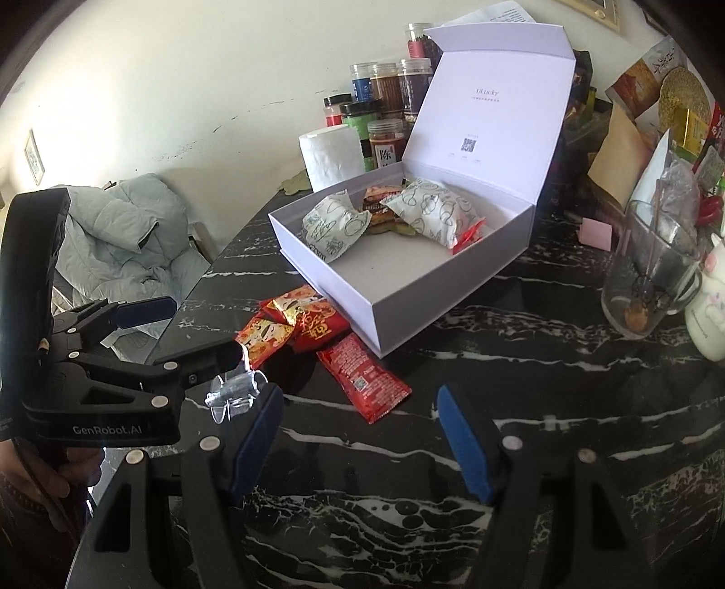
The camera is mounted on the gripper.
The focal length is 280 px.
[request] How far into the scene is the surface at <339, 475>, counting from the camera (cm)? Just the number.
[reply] 16.2
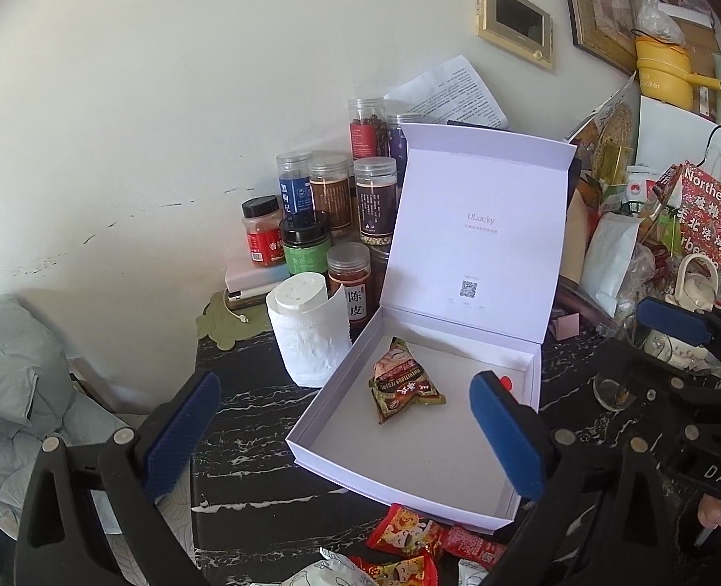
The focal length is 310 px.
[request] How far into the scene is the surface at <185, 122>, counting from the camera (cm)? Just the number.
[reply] 37.0
